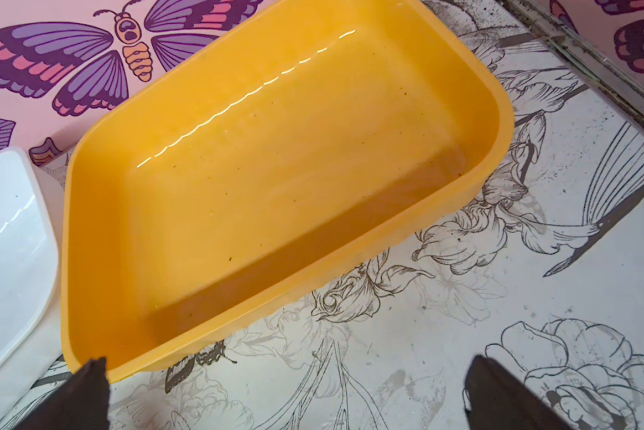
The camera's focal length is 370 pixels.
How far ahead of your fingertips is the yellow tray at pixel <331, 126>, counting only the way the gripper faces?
0.275 metres
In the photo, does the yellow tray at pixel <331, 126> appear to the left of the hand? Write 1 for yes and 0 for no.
0
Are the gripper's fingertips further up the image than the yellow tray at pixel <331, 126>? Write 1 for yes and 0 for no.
0
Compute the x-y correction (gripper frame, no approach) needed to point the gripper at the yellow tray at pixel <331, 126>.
0.039 metres to the right, 0.037 metres down
